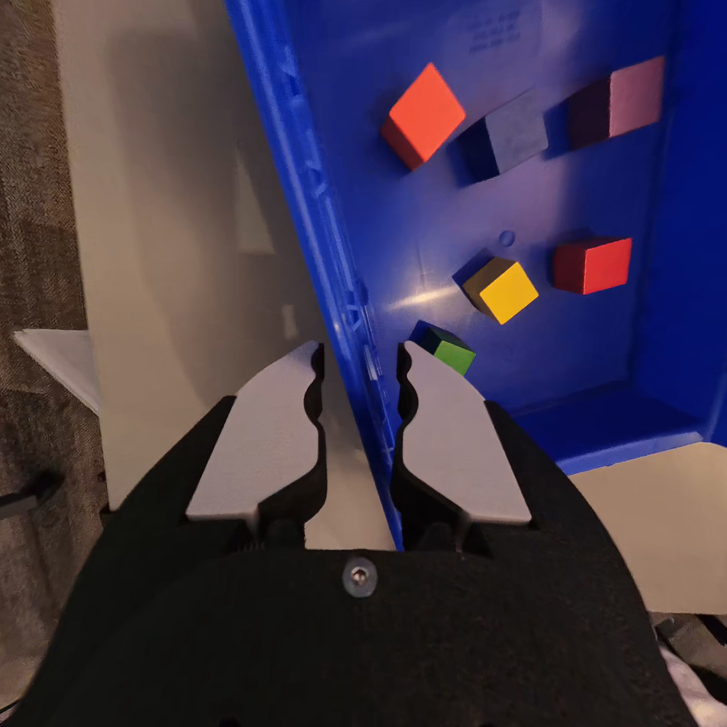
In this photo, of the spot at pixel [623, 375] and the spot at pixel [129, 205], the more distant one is the spot at pixel [623, 375].
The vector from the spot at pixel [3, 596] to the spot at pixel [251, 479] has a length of 2105 mm.
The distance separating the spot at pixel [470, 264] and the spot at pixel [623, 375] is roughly 151 mm.
